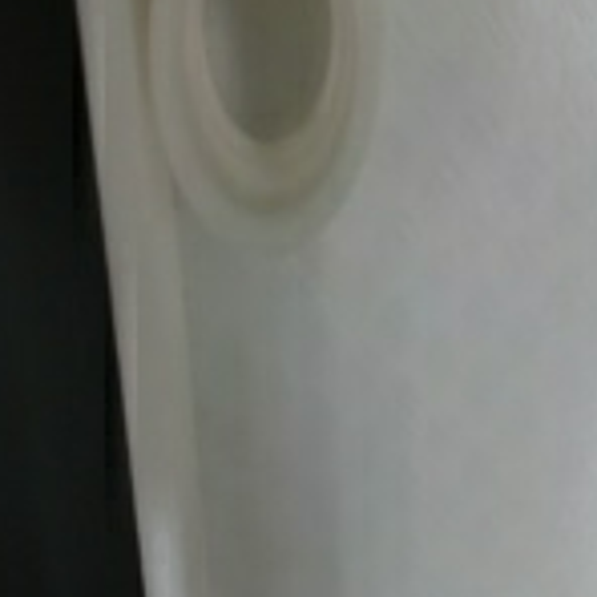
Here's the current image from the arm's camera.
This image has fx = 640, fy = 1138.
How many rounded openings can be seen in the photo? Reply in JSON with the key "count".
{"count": 1}

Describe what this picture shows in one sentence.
It is a blurry close-up of a pale gray surface with a rounded, ringed opening near the top and a dark area along the left side.

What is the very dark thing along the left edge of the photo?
A plain, nearly black area, not identifiable

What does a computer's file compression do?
It encodes data so that it takes up less storage space.

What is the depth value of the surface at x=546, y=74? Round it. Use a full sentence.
Looking through the camera, the surface at x=546, y=74 is about 0.12 m away.

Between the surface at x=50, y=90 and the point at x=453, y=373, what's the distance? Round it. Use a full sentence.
The surface at x=50, y=90 and the point at x=453, y=373 sit about 0.08 m from each other.

